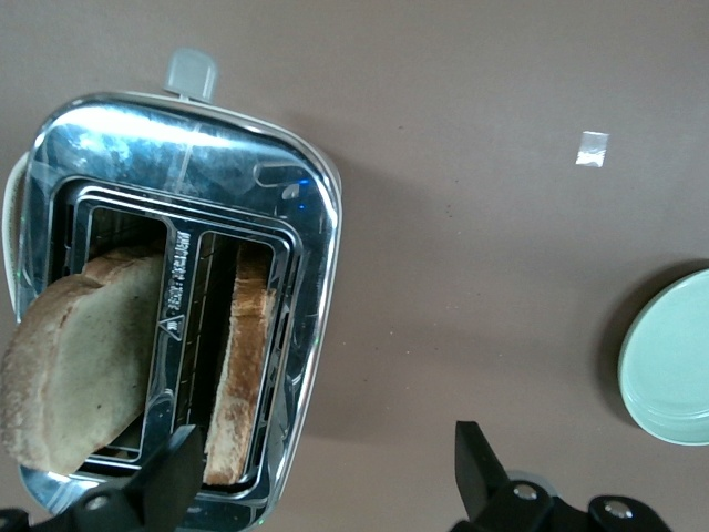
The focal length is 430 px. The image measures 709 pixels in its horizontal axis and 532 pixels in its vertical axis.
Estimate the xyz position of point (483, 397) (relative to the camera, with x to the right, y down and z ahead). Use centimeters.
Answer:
(13.2, 13.3, 44.9)

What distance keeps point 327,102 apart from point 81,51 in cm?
20.1

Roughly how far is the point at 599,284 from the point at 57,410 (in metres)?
0.443

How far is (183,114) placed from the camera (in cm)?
19.2

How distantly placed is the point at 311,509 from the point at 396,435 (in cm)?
13.0

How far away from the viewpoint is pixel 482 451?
4.94 inches

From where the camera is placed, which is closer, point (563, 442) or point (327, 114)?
point (327, 114)

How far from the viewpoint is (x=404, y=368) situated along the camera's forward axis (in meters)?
0.435

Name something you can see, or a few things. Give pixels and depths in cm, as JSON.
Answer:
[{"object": "bread slices", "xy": [249, 378], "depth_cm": 22.4}]

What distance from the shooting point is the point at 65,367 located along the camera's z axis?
184mm

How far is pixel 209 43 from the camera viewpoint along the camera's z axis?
348mm

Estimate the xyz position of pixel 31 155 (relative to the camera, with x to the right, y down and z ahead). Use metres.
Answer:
(-0.149, -0.052, 0.194)

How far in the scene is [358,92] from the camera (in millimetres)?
364

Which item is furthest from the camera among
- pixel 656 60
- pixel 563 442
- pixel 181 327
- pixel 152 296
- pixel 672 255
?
pixel 563 442

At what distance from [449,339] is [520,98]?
0.232 m

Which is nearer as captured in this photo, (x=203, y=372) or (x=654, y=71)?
(x=203, y=372)

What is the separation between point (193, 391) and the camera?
240 millimetres

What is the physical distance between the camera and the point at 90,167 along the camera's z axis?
7.65 inches
